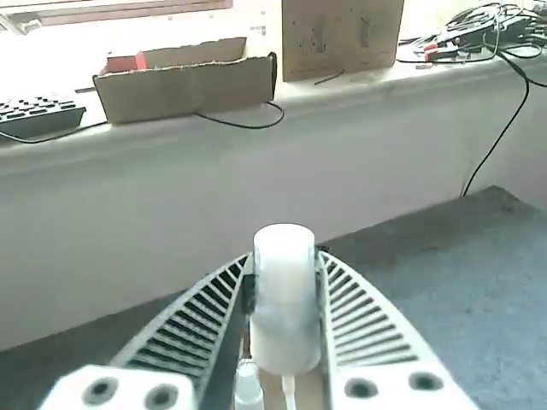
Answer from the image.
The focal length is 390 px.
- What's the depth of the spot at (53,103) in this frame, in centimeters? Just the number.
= 40.9
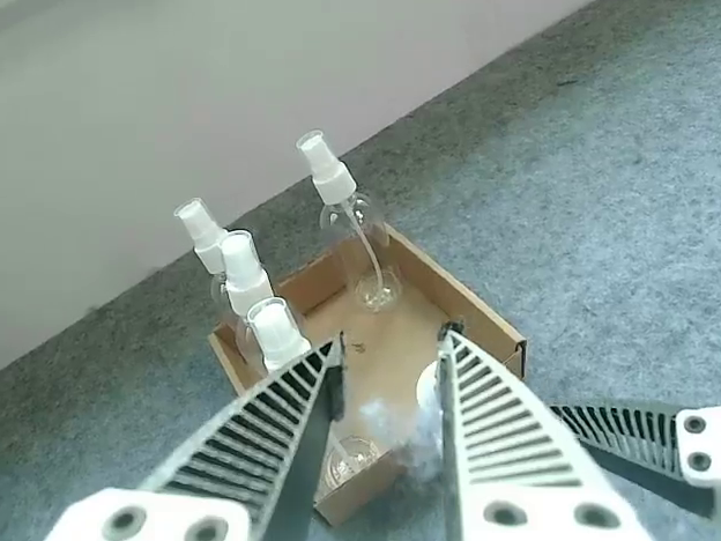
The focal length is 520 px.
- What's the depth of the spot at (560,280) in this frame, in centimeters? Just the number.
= 36.7
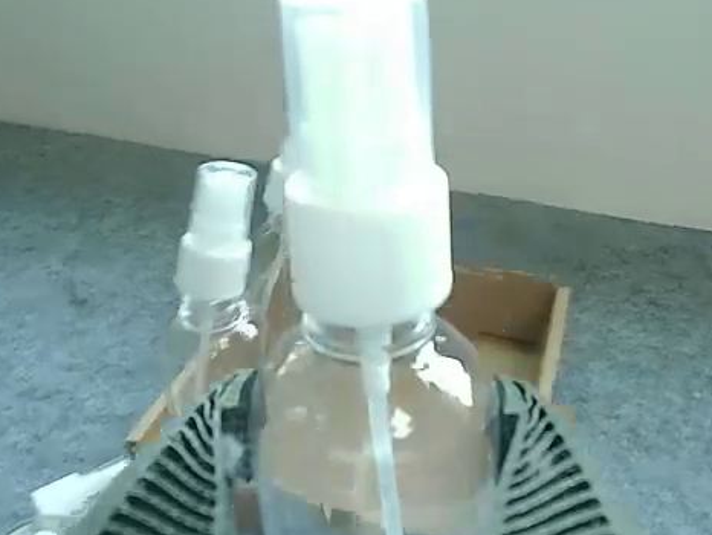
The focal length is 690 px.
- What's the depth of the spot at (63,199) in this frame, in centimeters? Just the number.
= 50.6
